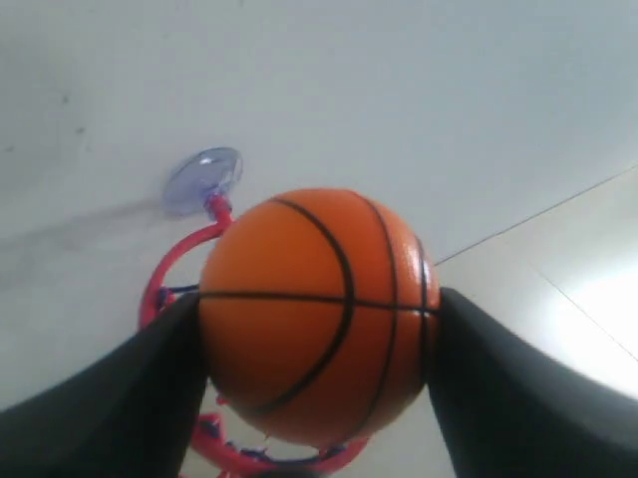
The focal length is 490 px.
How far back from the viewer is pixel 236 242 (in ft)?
0.350

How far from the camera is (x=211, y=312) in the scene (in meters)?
0.103

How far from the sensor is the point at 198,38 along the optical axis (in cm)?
16.0

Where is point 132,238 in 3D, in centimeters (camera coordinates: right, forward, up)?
(-8.0, 21.3, -0.9)

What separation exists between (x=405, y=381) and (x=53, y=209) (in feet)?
0.451

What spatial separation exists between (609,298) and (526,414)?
0.836 meters

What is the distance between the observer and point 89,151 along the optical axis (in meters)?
0.166

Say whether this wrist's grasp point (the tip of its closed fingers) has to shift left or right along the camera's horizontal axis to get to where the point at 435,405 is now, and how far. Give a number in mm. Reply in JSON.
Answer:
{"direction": "right", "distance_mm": 26}

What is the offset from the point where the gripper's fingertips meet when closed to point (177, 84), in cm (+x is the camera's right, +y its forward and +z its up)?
(-4.9, 4.8, 7.7)

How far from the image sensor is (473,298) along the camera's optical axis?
640mm

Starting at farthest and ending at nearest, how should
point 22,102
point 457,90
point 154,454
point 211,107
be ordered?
point 457,90 > point 211,107 > point 22,102 > point 154,454

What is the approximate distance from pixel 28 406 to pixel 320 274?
0.051 metres

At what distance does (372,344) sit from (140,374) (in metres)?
0.043

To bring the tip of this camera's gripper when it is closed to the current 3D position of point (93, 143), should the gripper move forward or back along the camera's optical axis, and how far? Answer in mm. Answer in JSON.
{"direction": "forward", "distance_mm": 45}

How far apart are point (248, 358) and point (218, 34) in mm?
112

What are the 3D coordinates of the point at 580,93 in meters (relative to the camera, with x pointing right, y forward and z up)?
(0.252, 0.474, 0.118)

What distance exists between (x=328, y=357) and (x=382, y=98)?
0.186m

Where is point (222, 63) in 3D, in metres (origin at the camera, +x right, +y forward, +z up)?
(-0.033, 0.173, 0.054)

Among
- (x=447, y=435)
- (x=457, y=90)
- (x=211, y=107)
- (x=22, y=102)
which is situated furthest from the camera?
(x=457, y=90)

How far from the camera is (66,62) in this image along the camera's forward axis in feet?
0.457

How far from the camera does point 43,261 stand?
7.45 inches

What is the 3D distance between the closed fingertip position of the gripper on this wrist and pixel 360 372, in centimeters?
2.4

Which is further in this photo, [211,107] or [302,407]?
[211,107]

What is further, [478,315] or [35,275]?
[35,275]

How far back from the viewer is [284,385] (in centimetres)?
9.7

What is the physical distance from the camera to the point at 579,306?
0.726 meters

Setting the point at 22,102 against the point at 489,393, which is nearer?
the point at 489,393
